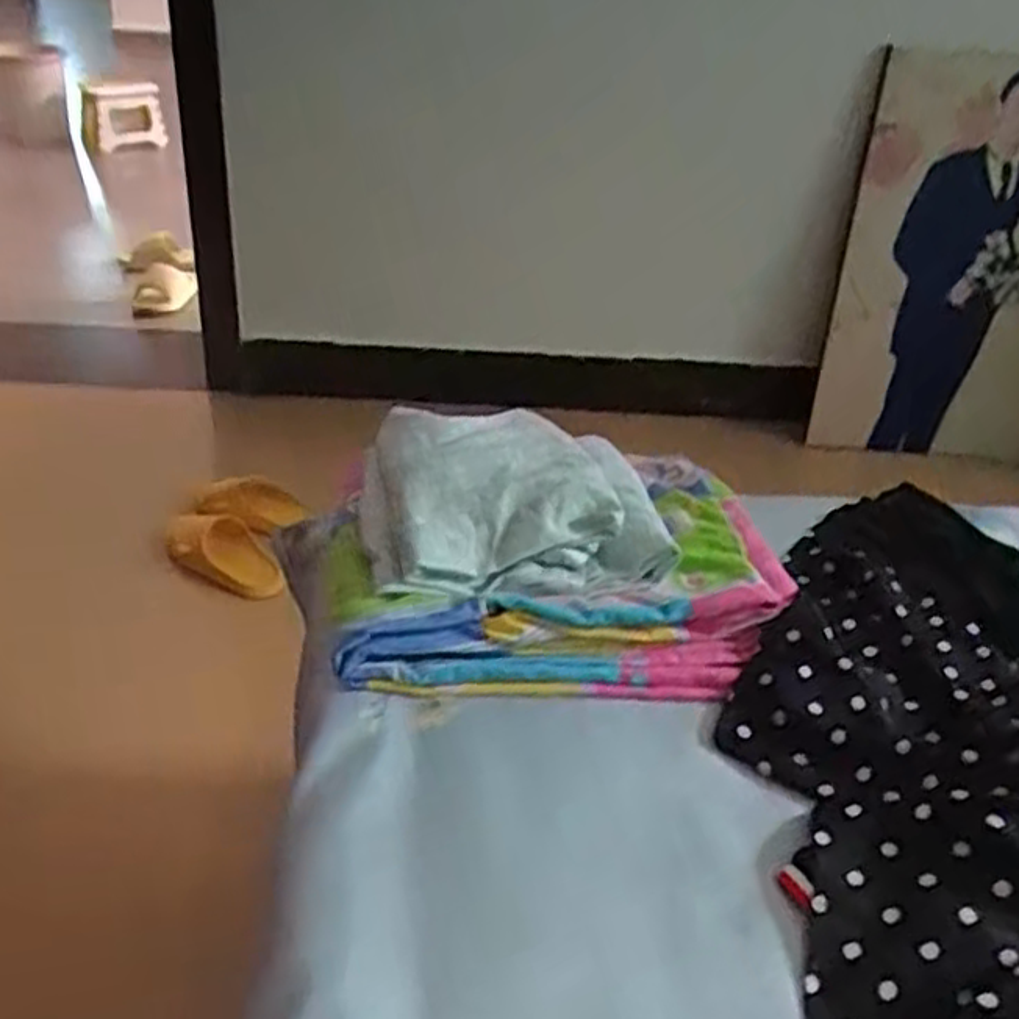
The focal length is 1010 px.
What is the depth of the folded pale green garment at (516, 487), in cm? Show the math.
Edge pixels: (356, 509), (662, 517)
True size ≈ 24.3 cm
Apparent size = √((662 - 356)² + (517 - 509)²) = 306 px
Depth = focal length · true size / apparent size = 1010 · 24.3 / 306 = 80.2 cm
